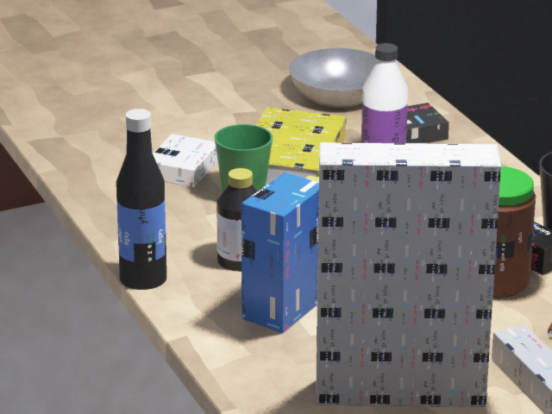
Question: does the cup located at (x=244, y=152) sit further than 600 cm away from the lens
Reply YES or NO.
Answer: NO.

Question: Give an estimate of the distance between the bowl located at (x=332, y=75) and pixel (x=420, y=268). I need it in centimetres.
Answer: 89

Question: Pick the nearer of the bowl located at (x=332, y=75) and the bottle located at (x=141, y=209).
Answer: bottle

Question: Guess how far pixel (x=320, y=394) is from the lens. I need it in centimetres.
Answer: 234

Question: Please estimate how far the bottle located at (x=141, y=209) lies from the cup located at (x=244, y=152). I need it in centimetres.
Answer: 24

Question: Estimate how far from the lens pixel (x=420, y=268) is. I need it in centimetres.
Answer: 226

